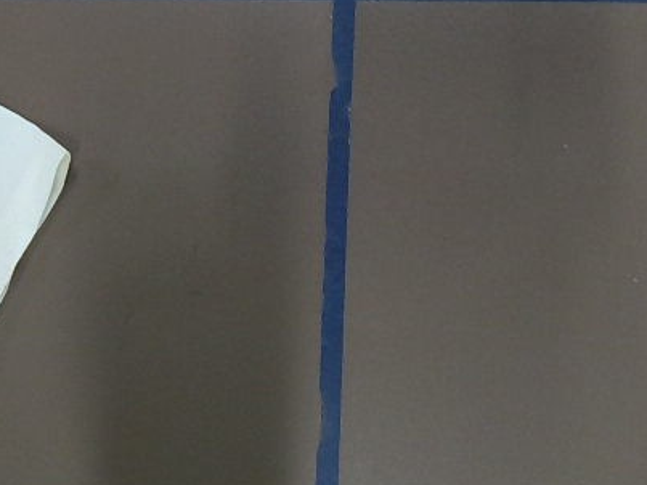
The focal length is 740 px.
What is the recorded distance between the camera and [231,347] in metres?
0.335

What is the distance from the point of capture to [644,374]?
32.1 centimetres

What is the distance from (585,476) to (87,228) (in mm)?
246

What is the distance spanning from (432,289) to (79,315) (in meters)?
0.160

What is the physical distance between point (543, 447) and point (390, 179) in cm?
13.4

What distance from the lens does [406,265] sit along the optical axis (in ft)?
1.076

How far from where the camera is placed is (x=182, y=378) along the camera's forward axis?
337 mm

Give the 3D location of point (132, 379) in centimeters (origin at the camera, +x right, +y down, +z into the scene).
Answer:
(-8.6, 6.2, 33.8)

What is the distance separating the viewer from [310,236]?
0.331 metres

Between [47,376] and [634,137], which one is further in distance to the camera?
[47,376]

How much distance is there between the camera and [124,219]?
0.338 m

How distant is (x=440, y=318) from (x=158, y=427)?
136 millimetres

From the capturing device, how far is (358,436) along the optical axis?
331mm

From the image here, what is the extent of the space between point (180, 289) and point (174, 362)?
0.107 feet

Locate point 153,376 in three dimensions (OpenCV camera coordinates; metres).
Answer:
(-0.077, 0.060, 0.338)

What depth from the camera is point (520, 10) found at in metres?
0.322

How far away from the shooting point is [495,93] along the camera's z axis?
1.062ft

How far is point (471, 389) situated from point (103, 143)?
0.198 meters

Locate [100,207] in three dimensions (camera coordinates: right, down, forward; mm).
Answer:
(-102, -16, 339)
